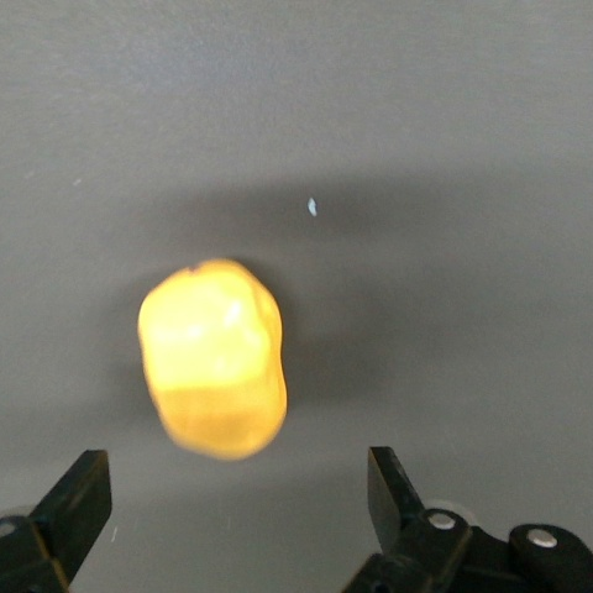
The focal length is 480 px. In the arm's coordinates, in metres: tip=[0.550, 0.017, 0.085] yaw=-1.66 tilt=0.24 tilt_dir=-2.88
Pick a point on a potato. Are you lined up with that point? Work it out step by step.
Potato: pixel (211, 358)
Going straight down, the gripper lands at: (238, 421)
Gap right in the image ~ -0.010 m
Gap up in the image ~ 0.030 m
Image right, in the arm's axes = (cos(yaw), sin(yaw)) = (cos(-1.66), sin(-1.66)) = (-0.089, -0.996)
Image up, in the arm's axes = (-sin(yaw), cos(yaw)) = (0.996, -0.089)
Move = gap right * image right + gap up * image up = -0.010 * (-0.089, -0.996) + 0.030 * (0.996, -0.089) = (0.031, 0.007) m
Goal = tip + move = (0.550, 0.017) + (0.031, 0.007) = (0.581, 0.024) m
Length of the move = sqrt(0.031**2 + 0.007**2) = 0.032 m
Lined up (within 0.02 m)? 0.032 >= 0.02, so no
